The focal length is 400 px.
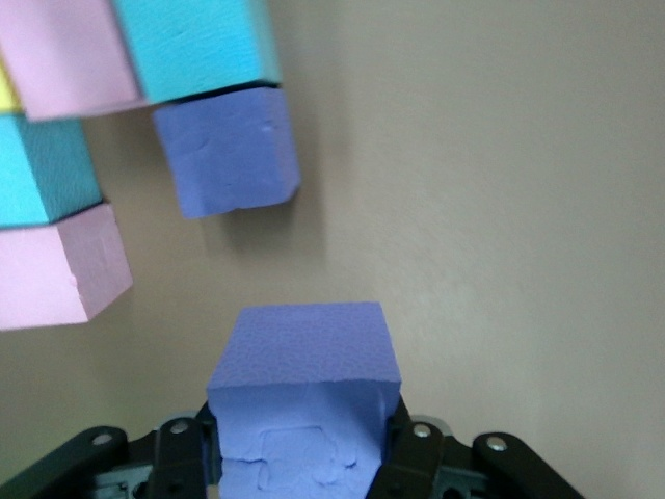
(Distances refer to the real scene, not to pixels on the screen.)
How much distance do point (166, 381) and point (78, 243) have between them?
14.0 cm

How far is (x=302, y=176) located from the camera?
10.53 inches

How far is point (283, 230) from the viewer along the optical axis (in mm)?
281

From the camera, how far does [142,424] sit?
13.47 inches

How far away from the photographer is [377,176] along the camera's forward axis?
10.49 inches

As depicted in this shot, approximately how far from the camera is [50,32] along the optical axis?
18.8 cm

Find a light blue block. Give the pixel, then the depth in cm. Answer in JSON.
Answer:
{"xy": [192, 47], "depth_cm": 18.9}

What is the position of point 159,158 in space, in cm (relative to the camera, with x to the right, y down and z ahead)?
(-11.7, -6.3, 26.5)

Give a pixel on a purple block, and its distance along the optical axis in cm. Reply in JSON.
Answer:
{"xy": [304, 358], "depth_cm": 13.4}

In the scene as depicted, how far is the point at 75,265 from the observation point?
235mm

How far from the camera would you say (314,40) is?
239 mm

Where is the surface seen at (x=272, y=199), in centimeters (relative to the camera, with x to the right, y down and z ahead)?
(-3.4, -3.0, 21.8)

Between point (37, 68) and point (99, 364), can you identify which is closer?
point (37, 68)

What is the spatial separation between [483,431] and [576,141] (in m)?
0.238

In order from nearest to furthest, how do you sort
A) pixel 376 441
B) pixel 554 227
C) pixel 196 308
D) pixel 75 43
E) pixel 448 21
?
pixel 376 441, pixel 75 43, pixel 448 21, pixel 554 227, pixel 196 308

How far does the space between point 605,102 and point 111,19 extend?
0.914 feet

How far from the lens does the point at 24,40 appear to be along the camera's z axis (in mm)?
189

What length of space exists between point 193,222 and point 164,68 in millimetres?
112

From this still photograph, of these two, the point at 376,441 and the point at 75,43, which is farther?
the point at 75,43
